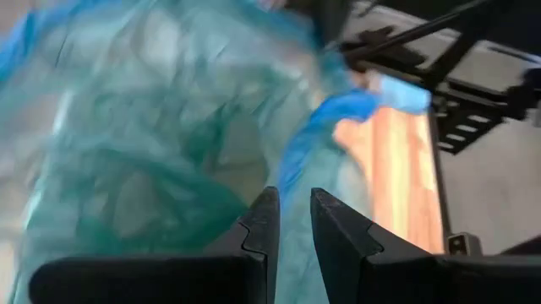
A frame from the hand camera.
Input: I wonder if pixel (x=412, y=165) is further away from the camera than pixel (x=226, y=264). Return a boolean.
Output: True
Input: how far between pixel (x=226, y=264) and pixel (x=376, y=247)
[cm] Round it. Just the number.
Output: 4
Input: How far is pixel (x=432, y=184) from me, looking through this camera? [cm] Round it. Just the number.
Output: 57
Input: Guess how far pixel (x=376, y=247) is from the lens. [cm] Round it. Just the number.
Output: 6
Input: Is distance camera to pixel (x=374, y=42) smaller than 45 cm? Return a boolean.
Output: False
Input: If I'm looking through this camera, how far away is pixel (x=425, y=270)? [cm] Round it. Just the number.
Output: 4
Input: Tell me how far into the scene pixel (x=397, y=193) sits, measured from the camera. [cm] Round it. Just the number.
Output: 54
